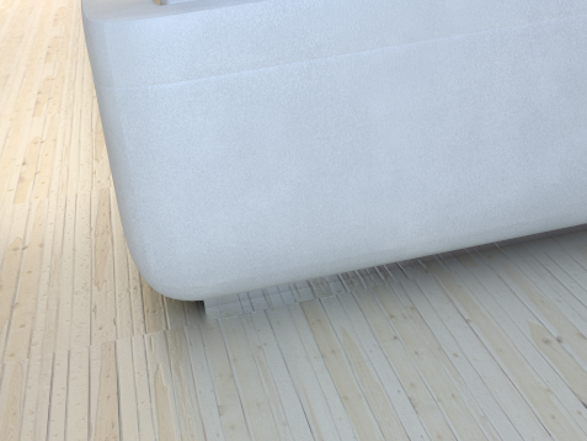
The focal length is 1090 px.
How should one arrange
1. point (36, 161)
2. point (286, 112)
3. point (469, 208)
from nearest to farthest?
1. point (286, 112)
2. point (469, 208)
3. point (36, 161)

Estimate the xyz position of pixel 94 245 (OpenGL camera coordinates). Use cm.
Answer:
(-44, -5, -244)

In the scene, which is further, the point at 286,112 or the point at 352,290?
the point at 352,290

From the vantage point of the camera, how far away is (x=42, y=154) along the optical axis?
319 centimetres

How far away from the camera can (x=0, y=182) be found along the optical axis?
2.99 m

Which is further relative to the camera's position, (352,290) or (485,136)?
(352,290)

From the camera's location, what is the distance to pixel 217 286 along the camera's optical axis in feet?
6.39

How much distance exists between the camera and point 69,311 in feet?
7.00

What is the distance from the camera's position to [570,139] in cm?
195

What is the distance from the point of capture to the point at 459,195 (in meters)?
1.95

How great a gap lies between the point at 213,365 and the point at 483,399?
0.47 meters

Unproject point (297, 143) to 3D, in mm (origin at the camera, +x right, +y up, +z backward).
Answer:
(7, 132, -1860)

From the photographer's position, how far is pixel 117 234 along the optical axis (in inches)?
98.0

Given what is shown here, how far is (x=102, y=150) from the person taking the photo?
3.14m

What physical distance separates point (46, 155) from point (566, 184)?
171 centimetres

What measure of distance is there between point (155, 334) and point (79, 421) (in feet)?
0.93

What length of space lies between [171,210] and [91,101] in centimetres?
196

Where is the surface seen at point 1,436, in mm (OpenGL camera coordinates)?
(-447, -330, -1728)

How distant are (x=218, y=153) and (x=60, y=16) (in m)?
3.98

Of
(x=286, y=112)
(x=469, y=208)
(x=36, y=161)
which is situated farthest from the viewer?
(x=36, y=161)

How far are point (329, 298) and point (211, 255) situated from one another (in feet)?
0.82

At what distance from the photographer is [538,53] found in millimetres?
1881

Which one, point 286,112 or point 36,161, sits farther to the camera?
point 36,161
